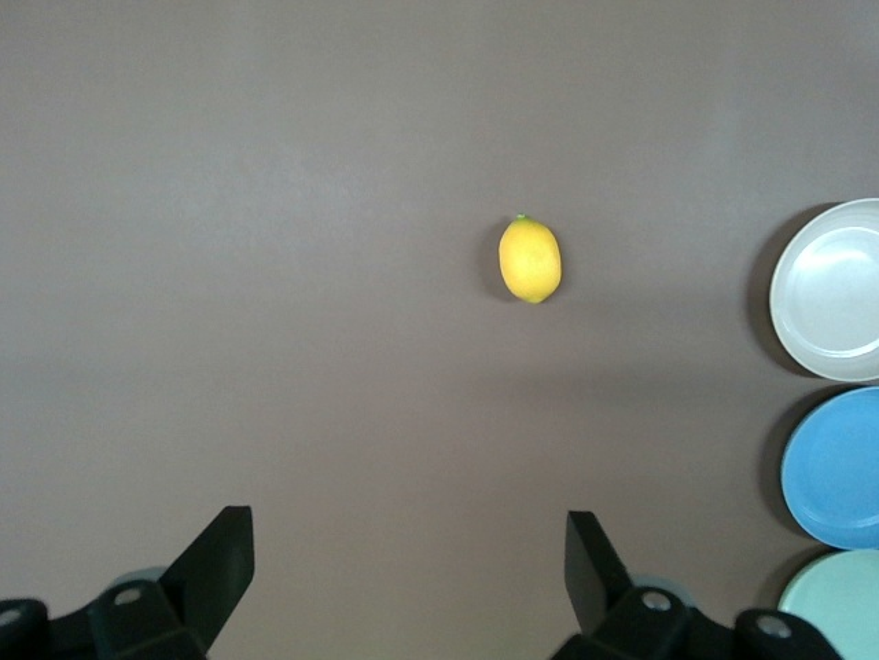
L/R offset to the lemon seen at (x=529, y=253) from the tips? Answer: 95 millimeters to the right
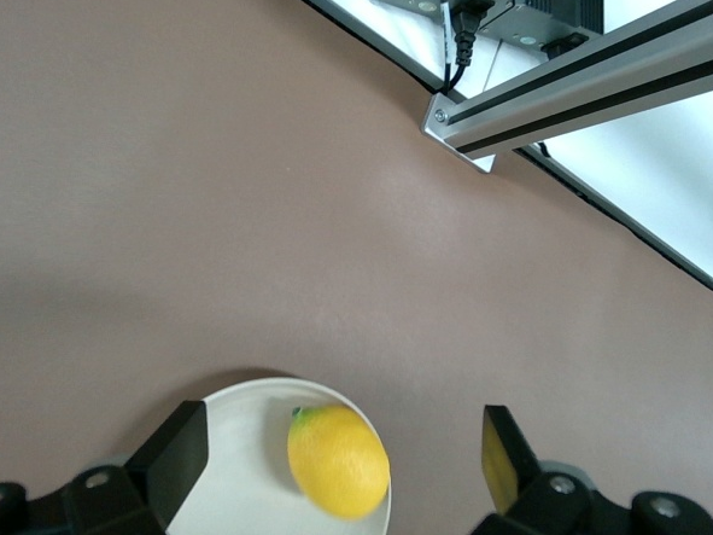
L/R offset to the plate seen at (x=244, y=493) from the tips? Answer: 82 millimeters to the left
